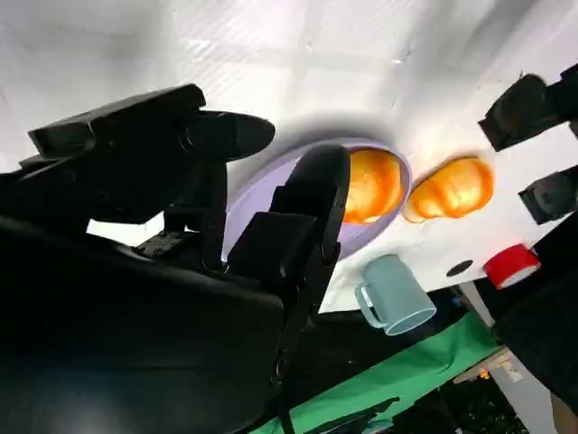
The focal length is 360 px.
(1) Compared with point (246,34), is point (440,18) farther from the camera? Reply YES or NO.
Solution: YES
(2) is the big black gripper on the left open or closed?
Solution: Open
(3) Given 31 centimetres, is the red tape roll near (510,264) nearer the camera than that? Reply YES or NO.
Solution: NO
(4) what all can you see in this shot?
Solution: Black gripper parts, a purple dish, two bread-like items, a grey-blue mug, a red roll of tape and some green fabric.
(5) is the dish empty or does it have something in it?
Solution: It's not empty, there's a golden-brown bread-like item in it.
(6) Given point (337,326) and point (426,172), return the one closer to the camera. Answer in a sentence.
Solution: Point (426,172) is nearer the lens.
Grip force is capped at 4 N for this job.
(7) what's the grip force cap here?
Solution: The grip force is capped at 4 N.
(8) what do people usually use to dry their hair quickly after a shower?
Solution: A hair dryer
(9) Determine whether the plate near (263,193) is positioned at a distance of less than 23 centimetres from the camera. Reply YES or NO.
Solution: NO
